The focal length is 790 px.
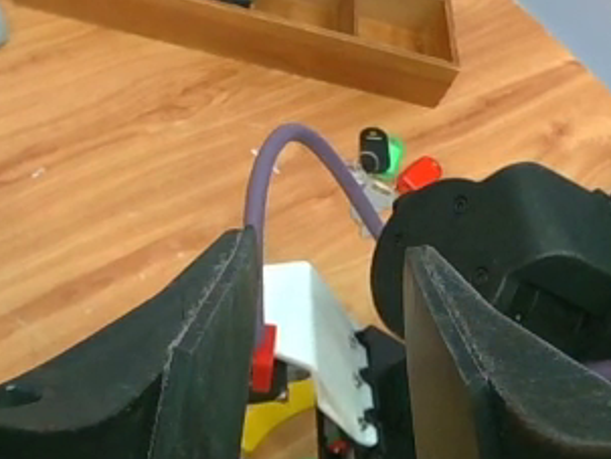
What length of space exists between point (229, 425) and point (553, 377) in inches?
2.00

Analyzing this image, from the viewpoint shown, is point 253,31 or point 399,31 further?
point 399,31

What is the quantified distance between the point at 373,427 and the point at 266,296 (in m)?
0.07

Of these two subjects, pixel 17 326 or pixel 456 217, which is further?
pixel 17 326

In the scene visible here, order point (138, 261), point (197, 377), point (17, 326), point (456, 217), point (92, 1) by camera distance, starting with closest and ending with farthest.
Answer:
point (197, 377) < point (456, 217) < point (17, 326) < point (138, 261) < point (92, 1)

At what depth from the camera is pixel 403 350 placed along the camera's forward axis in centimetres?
35.5

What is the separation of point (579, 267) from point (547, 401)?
0.17 metres

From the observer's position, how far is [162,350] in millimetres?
92

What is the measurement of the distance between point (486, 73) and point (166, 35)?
0.29 metres

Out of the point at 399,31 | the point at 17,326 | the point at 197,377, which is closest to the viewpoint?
the point at 197,377

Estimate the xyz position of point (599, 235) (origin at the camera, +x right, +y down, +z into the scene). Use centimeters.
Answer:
(9.3, 0.2, 24.9)

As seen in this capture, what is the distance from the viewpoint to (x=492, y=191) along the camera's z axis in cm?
24.6

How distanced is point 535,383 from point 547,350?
0.51 inches

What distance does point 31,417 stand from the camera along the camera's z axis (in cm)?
6.7

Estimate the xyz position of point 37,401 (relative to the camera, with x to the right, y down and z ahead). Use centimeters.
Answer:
(-2.4, 1.5, 7.4)

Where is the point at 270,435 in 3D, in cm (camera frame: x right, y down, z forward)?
(-2.0, 11.7, 46.3)

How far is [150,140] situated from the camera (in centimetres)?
55.1

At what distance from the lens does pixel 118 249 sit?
0.50 metres

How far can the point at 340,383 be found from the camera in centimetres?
31.4

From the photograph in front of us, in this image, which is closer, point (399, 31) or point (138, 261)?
point (138, 261)

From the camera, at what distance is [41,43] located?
568mm

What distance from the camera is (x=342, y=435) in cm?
32.0

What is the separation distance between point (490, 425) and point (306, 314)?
0.775ft
